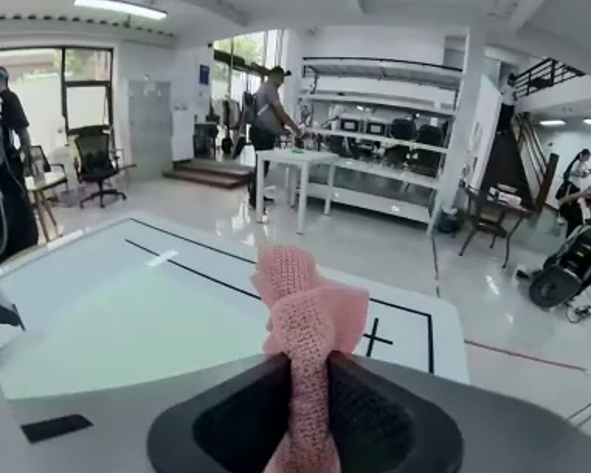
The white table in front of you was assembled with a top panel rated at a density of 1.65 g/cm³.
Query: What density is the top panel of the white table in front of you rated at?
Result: 1.65 g/cm³
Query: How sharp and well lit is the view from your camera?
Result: The room is brightly lit, but the image is rather soft, with little fine detail in the background.
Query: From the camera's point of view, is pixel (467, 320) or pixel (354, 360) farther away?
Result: pixel (467, 320)
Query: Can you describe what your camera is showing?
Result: A gripper holds a piece of pink fabric above a white table with black line markings, in a bright workshop-like room with shelves, chairs and several people.
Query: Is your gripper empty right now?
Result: No, it isn't.
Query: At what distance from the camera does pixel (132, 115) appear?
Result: ~10.8 ft
